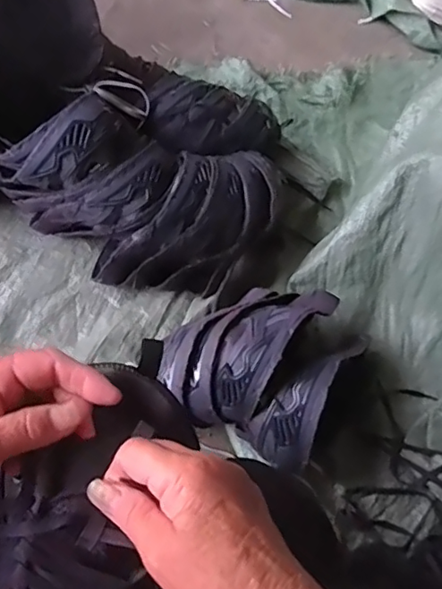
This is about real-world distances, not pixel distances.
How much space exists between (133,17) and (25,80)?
42.8cm

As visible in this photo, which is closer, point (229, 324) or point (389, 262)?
point (229, 324)

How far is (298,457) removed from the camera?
68.6 cm

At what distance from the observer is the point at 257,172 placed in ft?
2.691

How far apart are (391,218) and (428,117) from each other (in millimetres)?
154

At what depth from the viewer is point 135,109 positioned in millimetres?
810

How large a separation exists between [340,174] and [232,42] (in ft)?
1.186

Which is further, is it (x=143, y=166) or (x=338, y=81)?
(x=338, y=81)

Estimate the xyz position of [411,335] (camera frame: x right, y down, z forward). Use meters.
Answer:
(0.283, 0.060, 0.877)

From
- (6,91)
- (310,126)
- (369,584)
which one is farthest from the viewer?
(310,126)

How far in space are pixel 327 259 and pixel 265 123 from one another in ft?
0.769

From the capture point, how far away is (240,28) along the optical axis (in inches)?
44.00

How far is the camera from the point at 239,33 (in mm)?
1113

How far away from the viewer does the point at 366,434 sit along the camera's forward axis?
806mm

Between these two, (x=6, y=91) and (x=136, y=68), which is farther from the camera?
(x=136, y=68)

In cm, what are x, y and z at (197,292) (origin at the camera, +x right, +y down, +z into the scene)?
(-3.9, -0.4, 85.9)

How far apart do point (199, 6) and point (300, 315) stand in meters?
0.781

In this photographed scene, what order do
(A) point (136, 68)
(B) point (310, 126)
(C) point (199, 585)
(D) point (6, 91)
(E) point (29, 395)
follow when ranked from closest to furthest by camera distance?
1. (C) point (199, 585)
2. (E) point (29, 395)
3. (D) point (6, 91)
4. (A) point (136, 68)
5. (B) point (310, 126)

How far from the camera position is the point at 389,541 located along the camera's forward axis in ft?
2.504

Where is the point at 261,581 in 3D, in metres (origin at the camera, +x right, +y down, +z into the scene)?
(0.018, 0.132, 0.262)

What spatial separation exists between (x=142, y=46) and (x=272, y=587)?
101.0cm

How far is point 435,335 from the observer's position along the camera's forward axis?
0.865 m

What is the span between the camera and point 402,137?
846 mm
